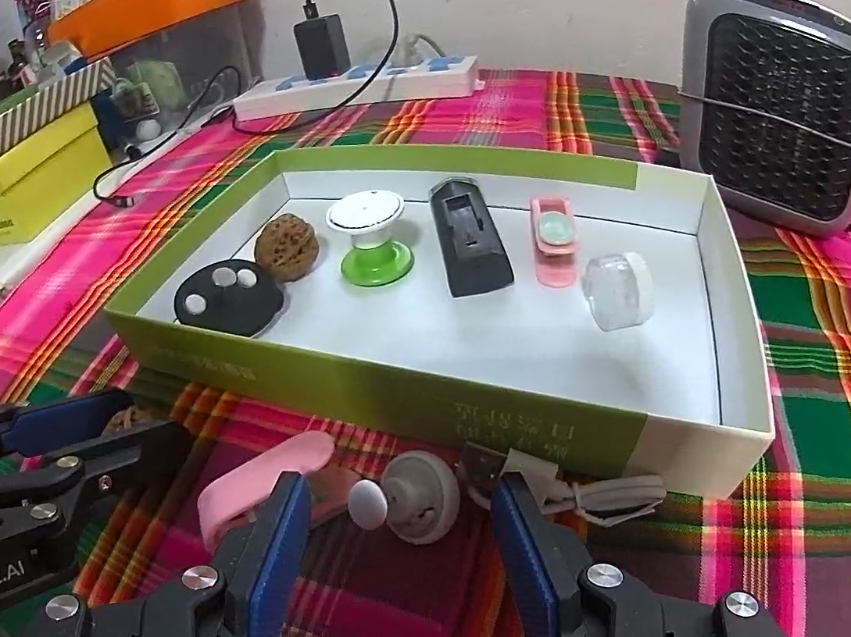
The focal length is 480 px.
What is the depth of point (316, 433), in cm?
14.0
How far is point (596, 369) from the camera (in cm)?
15.9
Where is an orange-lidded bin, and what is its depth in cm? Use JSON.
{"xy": [158, 8], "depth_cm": 38.4}
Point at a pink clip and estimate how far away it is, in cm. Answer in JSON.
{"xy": [259, 477], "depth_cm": 12.8}
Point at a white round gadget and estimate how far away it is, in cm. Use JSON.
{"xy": [416, 500], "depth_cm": 11.9}
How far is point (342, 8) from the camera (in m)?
0.49
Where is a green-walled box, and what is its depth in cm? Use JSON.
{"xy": [399, 405], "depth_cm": 14.0}
